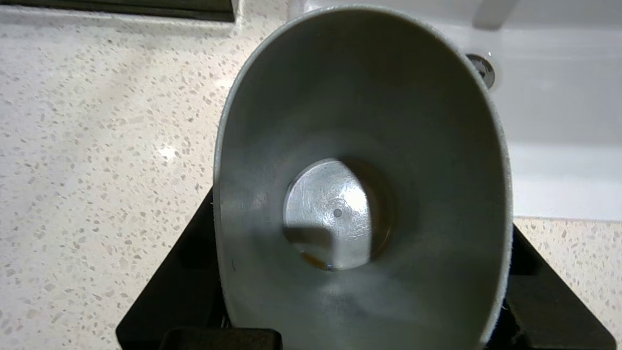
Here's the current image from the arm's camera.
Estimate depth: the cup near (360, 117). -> 13.3 centimeters
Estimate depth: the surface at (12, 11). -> 28.1 centimeters
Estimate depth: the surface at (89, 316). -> 22.3 centimeters
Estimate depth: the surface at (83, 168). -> 25.0 centimeters
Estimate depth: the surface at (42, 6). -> 28.1 centimeters
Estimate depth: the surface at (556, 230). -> 25.4 centimeters
